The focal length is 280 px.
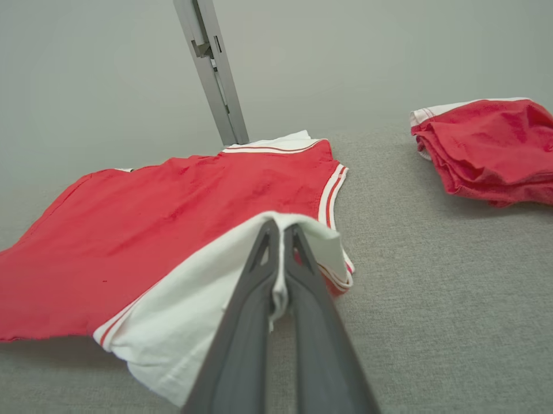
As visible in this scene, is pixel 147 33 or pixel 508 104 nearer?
pixel 508 104

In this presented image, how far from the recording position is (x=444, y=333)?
0.190 m

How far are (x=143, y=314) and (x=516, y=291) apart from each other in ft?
0.800

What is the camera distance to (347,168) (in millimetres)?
333

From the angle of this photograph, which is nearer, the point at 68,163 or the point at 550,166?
the point at 550,166

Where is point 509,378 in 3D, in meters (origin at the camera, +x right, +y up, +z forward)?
(0.138, -0.102, 0.165)

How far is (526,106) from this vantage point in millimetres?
281

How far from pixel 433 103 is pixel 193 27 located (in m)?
0.592

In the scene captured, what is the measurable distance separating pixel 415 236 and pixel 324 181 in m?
0.113

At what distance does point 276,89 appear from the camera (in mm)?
691

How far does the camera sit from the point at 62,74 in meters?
0.669

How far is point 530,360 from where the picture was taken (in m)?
0.169

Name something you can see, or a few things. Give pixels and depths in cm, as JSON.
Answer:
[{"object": "garment", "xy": [144, 225], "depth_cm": 31.7}]

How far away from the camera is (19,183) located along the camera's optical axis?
85.8cm

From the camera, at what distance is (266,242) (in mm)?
92

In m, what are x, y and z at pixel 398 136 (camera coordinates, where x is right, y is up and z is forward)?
(0.171, 0.098, 0.401)

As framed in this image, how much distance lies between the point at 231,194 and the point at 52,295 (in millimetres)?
191

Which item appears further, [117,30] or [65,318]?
[117,30]
